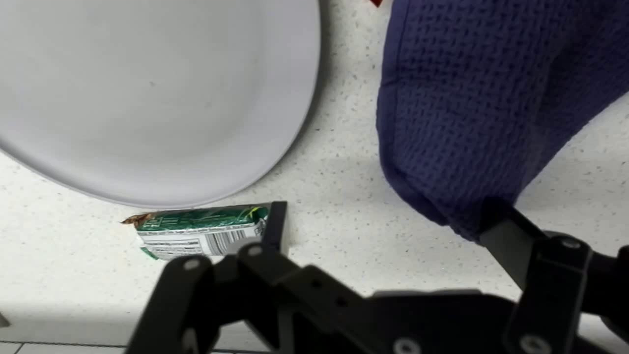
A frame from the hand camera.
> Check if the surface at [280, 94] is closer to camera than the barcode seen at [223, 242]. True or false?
True.
